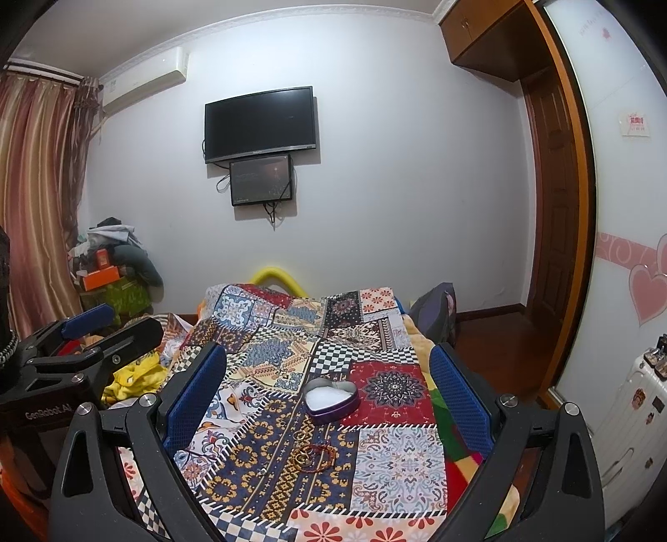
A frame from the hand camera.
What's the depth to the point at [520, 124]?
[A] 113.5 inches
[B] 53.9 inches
B
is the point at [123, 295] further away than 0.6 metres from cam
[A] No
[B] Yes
B
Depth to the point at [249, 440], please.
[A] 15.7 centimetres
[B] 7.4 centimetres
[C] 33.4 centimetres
C
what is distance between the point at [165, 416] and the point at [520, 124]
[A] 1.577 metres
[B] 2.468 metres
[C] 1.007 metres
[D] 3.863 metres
B
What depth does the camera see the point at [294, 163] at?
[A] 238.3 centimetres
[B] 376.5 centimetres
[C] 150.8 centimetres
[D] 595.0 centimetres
C
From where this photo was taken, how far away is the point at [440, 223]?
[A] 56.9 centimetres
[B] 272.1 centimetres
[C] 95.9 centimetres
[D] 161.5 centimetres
D
